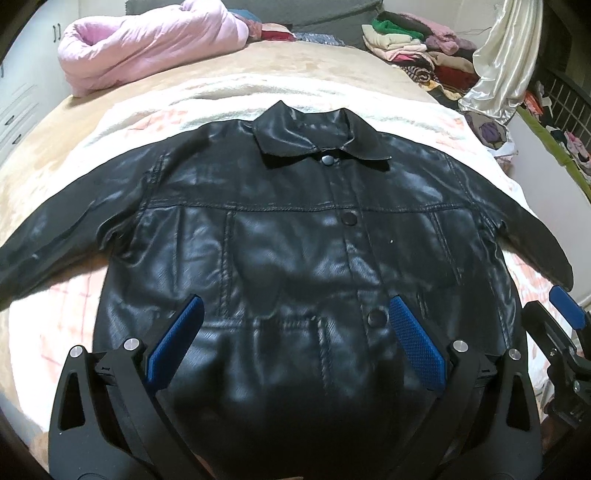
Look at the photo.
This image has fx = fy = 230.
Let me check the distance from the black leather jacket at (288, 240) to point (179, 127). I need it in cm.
About 28.2 centimeters.
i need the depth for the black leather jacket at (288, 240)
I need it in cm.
About 20.9 centimeters.
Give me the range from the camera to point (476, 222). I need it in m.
About 0.236 meters.
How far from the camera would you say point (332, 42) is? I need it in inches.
About 47.5 inches.
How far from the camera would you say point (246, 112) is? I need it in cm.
About 34.7 centimeters.
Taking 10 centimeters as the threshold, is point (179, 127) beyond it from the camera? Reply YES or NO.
YES.
